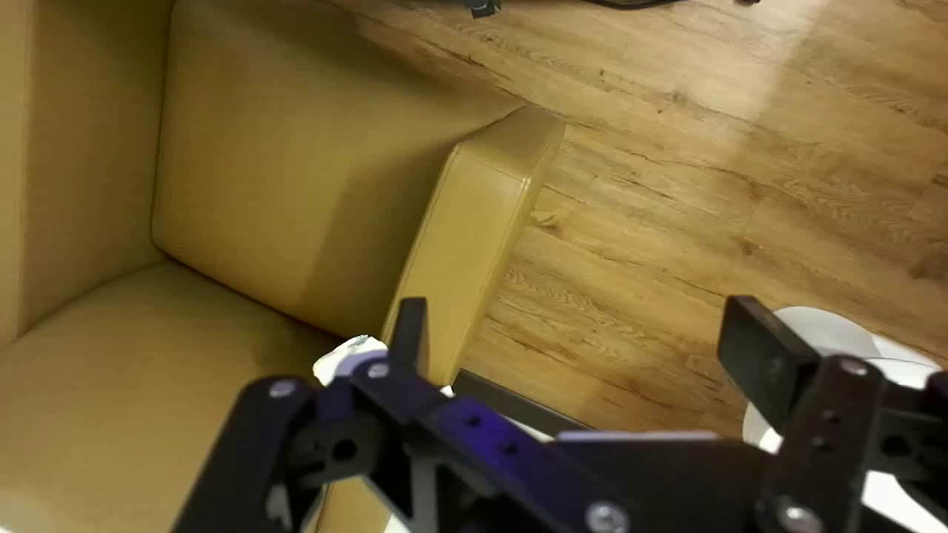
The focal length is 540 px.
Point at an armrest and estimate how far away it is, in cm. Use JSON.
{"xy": [495, 171], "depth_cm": 62.3}
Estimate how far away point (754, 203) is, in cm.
121.7
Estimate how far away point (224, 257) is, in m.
1.02
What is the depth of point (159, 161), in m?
0.98
